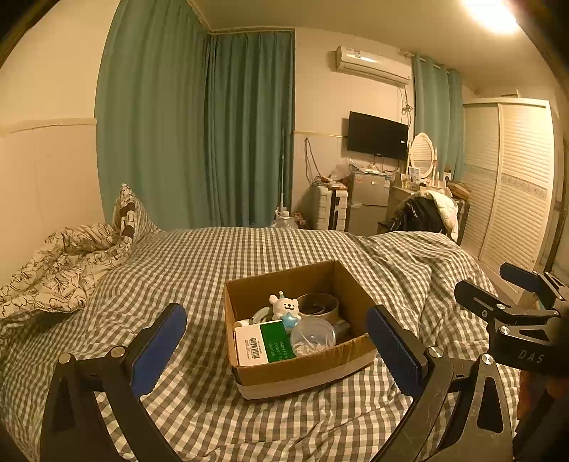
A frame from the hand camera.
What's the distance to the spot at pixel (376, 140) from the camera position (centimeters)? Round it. 199
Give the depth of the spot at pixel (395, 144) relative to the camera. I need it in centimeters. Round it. 199
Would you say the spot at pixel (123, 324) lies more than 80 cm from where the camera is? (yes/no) no
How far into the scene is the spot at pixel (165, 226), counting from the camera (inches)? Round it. 53
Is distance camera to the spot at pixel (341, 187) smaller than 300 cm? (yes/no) yes
